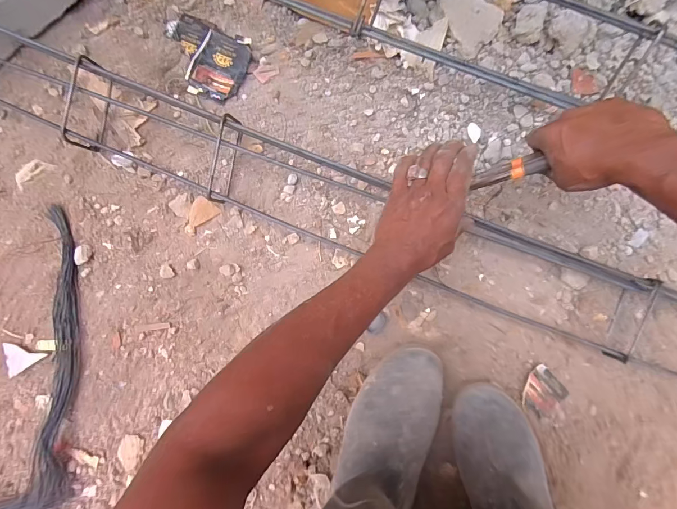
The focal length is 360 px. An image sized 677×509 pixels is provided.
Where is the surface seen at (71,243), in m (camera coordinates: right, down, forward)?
(-0.392, -0.015, 0.527)

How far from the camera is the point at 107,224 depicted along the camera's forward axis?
53.2 centimetres

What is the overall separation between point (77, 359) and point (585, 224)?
774mm

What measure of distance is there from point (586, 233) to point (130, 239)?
68.4cm

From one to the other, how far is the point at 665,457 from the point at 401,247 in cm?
51.3

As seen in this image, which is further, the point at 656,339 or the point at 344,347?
the point at 656,339

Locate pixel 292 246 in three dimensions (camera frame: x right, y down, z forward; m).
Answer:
(-0.069, -0.012, 0.546)

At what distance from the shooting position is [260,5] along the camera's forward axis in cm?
56.9

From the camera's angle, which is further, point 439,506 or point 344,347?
point 439,506

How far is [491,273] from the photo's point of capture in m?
0.537

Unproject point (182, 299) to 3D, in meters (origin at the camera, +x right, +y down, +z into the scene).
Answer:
(-0.231, 0.067, 0.533)

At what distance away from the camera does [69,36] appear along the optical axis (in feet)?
1.788

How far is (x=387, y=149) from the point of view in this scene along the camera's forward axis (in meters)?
0.551

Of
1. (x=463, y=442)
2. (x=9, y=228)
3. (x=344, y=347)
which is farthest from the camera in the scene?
(x=9, y=228)

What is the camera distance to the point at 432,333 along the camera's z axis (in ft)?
1.736

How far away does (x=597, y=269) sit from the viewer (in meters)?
0.492

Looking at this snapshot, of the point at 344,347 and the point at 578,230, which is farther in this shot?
the point at 578,230

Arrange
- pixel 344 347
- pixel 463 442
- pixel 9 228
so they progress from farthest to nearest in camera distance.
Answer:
1. pixel 9 228
2. pixel 463 442
3. pixel 344 347

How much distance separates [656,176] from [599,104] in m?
0.104

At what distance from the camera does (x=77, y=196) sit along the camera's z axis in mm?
532

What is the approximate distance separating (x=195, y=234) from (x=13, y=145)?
0.979ft

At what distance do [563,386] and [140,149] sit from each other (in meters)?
0.708

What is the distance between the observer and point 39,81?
0.534 m
